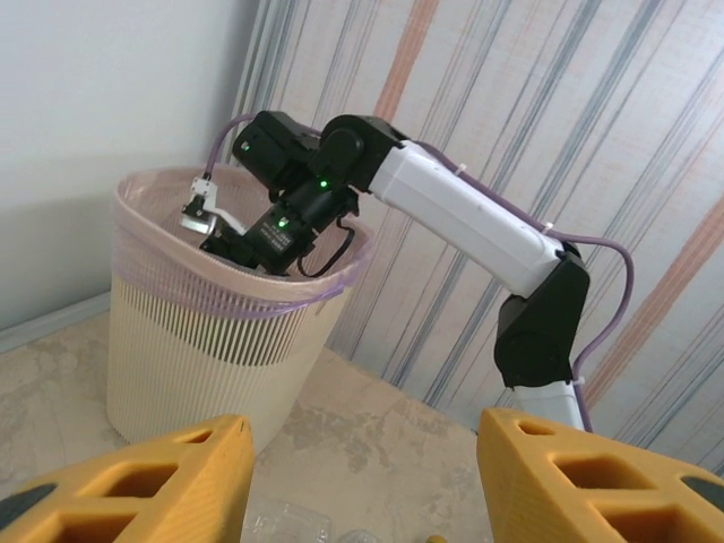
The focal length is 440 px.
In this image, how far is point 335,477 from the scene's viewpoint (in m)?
0.589

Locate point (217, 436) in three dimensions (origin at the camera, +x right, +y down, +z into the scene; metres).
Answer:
(-0.025, 0.030, 0.079)

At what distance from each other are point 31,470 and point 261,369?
27.4 centimetres

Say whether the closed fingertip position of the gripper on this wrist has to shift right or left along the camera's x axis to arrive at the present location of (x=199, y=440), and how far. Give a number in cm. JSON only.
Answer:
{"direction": "left", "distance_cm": 3.0}

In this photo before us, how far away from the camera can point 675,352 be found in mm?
686

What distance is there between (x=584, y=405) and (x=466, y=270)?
0.370 meters

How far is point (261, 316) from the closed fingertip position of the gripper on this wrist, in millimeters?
311

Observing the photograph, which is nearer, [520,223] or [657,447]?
[520,223]

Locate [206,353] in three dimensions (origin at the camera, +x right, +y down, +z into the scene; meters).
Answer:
(-0.142, 0.080, 0.415)

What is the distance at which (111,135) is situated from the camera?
2.215ft

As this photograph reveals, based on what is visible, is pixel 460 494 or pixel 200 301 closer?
pixel 200 301

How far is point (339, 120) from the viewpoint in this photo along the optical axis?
40.6 centimetres

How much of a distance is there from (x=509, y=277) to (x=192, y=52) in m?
0.647

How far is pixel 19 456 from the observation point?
467 millimetres

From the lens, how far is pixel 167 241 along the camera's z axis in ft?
1.231

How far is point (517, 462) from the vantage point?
0.233 feet

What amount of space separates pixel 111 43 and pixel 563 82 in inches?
25.47

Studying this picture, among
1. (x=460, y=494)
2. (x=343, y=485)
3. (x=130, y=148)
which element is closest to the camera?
(x=343, y=485)

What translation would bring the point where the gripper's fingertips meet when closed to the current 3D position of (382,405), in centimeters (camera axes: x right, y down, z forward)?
(4.3, 19.9, 65.7)

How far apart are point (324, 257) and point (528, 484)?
539 millimetres

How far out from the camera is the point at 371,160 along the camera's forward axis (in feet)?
1.343

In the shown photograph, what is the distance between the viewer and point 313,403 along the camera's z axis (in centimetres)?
69.8

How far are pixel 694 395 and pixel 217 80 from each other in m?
0.976

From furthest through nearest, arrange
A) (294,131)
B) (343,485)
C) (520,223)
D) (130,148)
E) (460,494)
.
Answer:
(130,148) → (460,494) → (343,485) → (294,131) → (520,223)

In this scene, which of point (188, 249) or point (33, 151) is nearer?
point (188, 249)

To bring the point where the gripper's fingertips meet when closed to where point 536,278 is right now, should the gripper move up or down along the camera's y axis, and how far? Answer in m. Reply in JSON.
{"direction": "up", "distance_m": 0.025}

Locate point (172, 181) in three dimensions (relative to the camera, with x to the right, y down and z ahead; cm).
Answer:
(-21.7, -10.2, 51.5)
